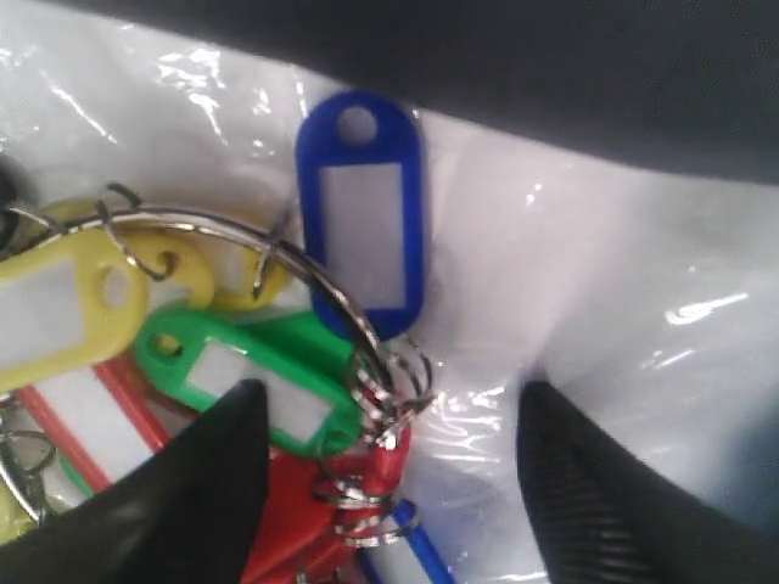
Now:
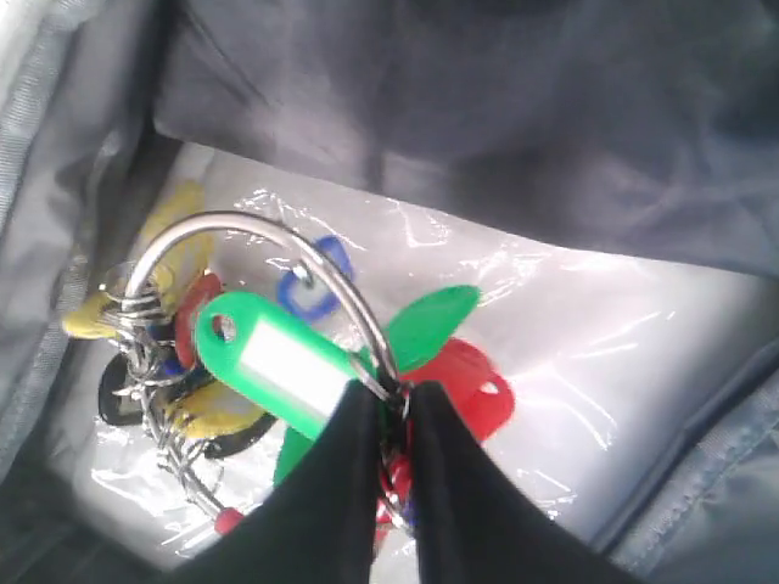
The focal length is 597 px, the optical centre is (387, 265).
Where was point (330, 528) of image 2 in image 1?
on the gripper
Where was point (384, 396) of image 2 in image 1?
on the gripper
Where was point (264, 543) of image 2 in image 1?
on the gripper
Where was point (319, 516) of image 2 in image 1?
on the gripper
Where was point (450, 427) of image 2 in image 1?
on the gripper
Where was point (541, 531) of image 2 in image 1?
on the gripper
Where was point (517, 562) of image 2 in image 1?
on the gripper
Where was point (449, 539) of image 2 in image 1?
on the gripper
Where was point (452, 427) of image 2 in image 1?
on the gripper
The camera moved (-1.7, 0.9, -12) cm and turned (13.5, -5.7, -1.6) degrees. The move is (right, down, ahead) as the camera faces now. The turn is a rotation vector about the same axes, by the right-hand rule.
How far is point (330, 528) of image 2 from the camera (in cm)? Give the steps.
In image 1: it moves with the camera, so can't triangulate
Estimated depth ≈ 6.9 cm
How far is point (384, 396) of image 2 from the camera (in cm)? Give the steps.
In image 1: it moves with the camera, so can't triangulate
Estimated depth ≈ 10.8 cm
